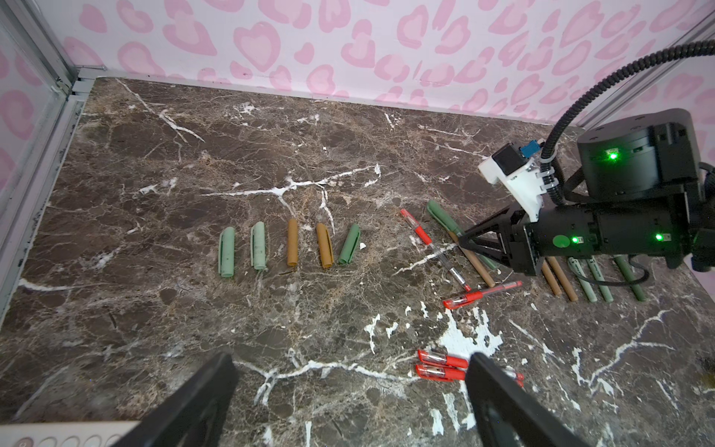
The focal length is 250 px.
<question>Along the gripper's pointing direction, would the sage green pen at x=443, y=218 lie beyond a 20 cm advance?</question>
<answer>Yes.</answer>
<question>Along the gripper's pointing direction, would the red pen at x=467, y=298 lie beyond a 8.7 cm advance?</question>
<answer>Yes.</answer>
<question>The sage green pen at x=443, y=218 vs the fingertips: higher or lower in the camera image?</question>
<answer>Higher.</answer>
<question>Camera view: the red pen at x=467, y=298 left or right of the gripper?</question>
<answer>Right.</answer>
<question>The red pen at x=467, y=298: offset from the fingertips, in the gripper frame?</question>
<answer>17.0 cm right, then 16.5 cm down, then 21.1 cm forward.</answer>
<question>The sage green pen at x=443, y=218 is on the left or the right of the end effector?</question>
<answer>Right.</answer>
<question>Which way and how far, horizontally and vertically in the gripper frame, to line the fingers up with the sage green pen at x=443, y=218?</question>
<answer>15.7 cm right, then 9.5 cm down.</answer>
